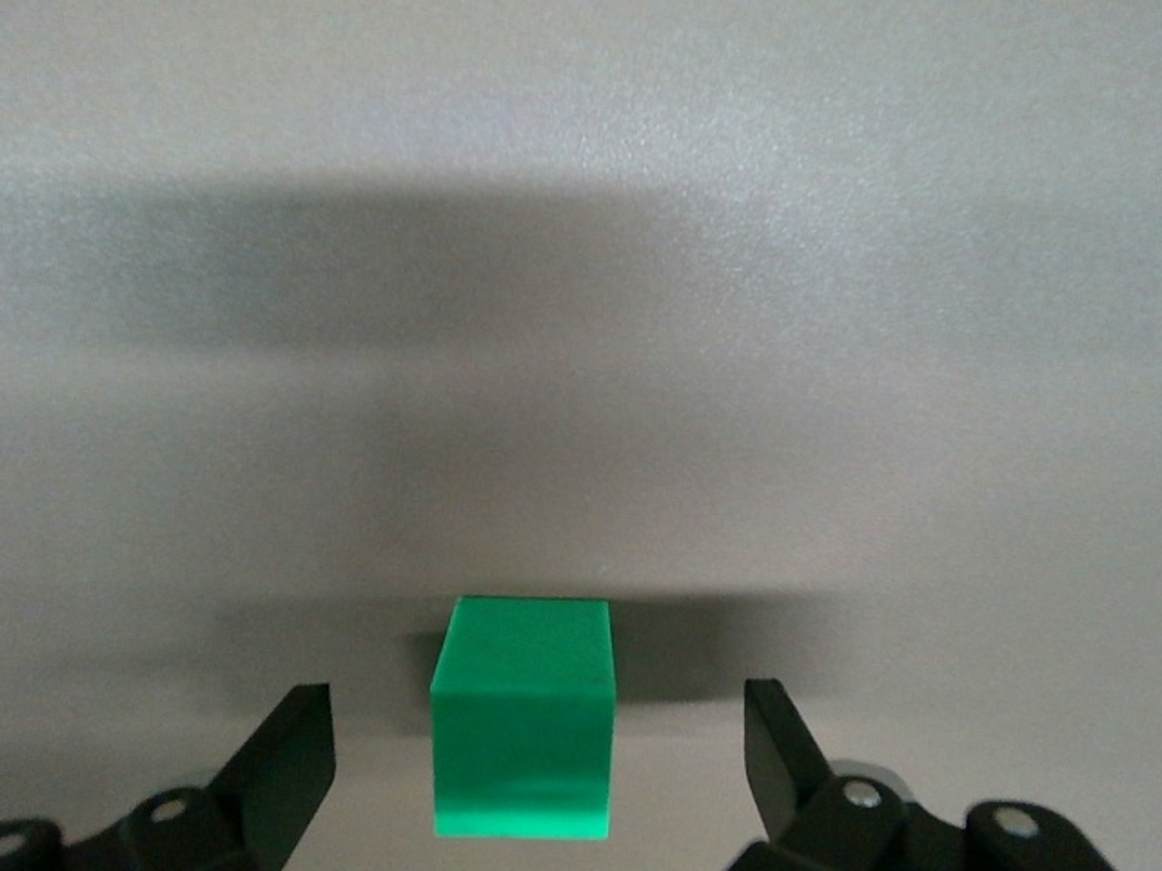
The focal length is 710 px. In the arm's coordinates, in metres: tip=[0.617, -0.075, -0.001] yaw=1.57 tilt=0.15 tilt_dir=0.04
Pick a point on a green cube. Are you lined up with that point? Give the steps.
Green cube: at (521, 685)
Where the gripper would land: (539, 693)
Gap right in the image ~ -0.001 m
Gap up in the image ~ 0.022 m
Image right, in the arm's axes = (cos(yaw), sin(yaw)) = (cos(1.57), sin(1.57)) = (0.001, 1.000)
Image up, in the arm's axes = (-sin(yaw), cos(yaw)) = (-1.000, 0.001)
Move = gap right * image right + gap up * image up = -0.001 * (0.001, 1.000) + 0.022 * (-1.000, 0.001) = (-0.022, -0.001) m
Target = tip + move = (0.617, -0.075) + (-0.022, -0.001) = (0.595, -0.076) m
Distance to move = sqrt((-0.022)**2 + (-0.001)**2) = 0.022 m
Lined up (within 0.02 m)? 0.022 >= 0.02, so no
